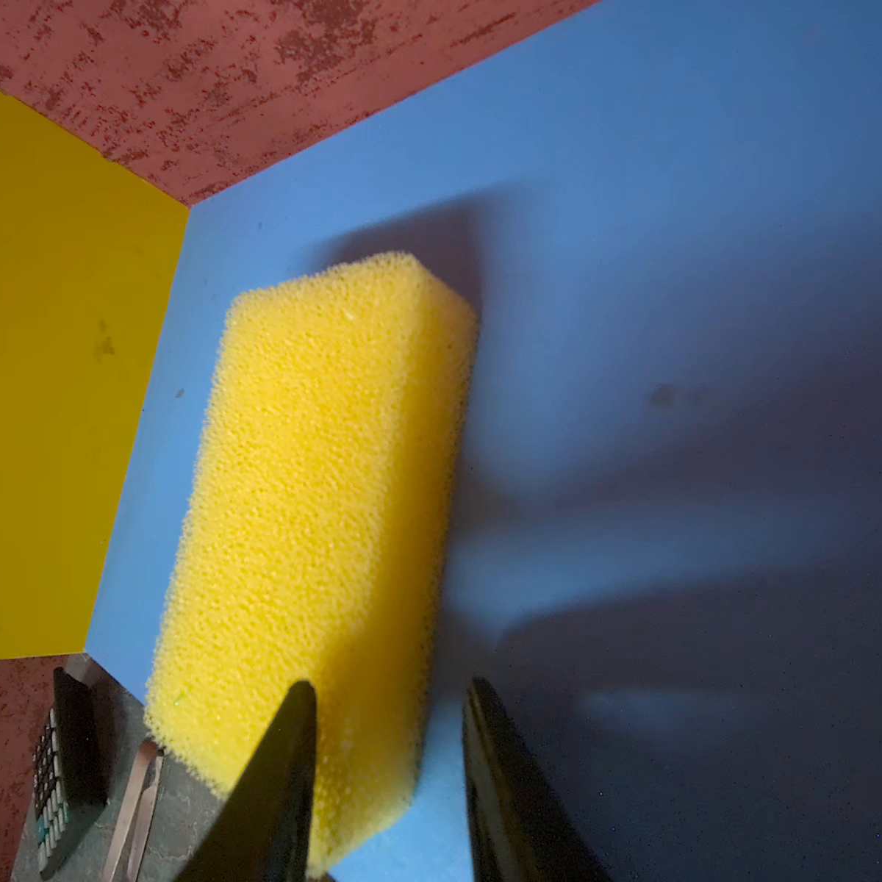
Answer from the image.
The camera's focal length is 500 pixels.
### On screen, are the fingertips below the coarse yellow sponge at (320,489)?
Yes.

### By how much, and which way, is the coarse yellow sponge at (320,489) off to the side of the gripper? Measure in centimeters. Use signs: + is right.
-1.1

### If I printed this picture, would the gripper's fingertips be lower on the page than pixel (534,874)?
No.

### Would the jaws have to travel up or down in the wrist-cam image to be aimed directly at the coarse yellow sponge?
up

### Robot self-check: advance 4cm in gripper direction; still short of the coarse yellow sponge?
No.

